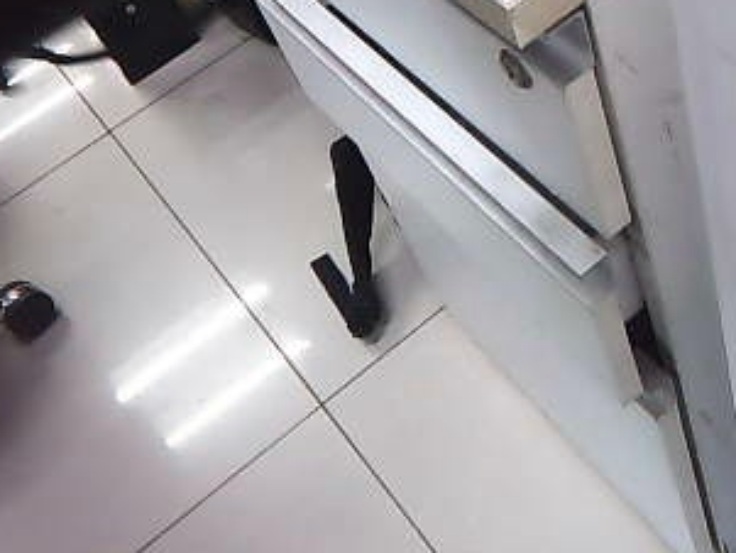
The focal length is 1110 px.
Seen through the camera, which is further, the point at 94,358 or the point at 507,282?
the point at 94,358

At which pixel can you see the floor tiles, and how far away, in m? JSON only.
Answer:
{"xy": [201, 373], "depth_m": 1.391}

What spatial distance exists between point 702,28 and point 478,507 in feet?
2.945

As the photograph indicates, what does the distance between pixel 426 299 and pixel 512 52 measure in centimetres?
81.0

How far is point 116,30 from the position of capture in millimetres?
1680

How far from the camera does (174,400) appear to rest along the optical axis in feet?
4.532

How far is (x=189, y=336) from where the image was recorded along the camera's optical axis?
1.430 m

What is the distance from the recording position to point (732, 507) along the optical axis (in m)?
0.910

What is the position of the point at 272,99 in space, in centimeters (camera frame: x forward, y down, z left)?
(162.0, -25.7, 13.9)

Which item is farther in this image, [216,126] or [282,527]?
[216,126]

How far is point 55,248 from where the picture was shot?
62.87 inches

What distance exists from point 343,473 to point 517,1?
2.826 feet

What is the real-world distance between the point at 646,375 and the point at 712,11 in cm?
46.1

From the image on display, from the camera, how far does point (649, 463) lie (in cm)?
87.1

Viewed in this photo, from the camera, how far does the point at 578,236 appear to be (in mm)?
621

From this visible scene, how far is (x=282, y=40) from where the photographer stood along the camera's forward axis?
0.900 meters

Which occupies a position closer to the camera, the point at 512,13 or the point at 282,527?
the point at 512,13

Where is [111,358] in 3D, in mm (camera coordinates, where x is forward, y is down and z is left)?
(1451, 99, 316)
